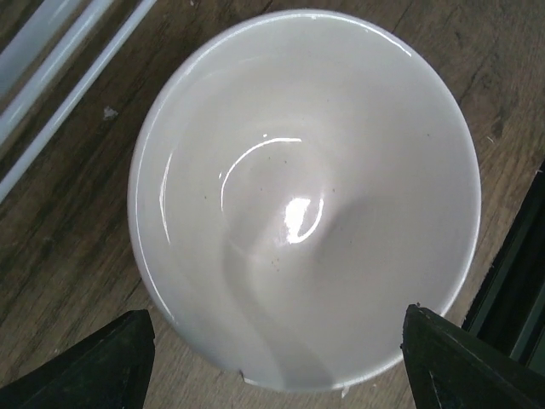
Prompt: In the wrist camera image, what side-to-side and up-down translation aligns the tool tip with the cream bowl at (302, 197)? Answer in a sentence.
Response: Translate 0.012 m right and 0.009 m up.

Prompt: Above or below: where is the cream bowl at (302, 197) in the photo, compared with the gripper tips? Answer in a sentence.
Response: The cream bowl at (302, 197) appears above the gripper tips in the photo.

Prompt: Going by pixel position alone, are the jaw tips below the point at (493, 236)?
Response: Yes.

